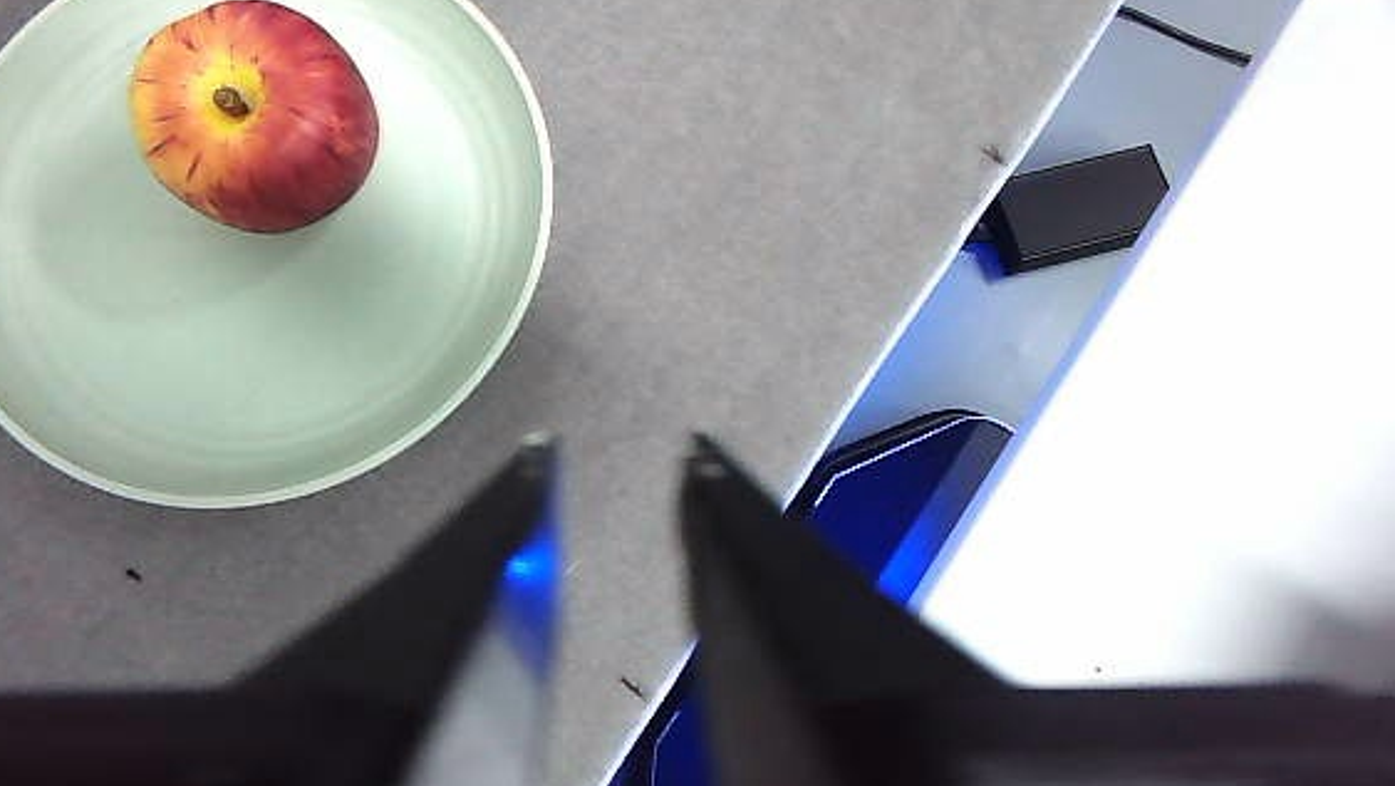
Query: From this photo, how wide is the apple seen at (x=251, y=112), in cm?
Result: I'd say 6.7 centimetres.
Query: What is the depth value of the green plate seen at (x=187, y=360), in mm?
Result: Around 377 millimetres.
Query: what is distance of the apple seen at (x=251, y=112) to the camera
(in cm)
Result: Estimated at 32.8 centimetres.
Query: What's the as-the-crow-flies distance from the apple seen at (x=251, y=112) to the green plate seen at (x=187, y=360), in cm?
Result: Straight line: 9.9 centimetres.
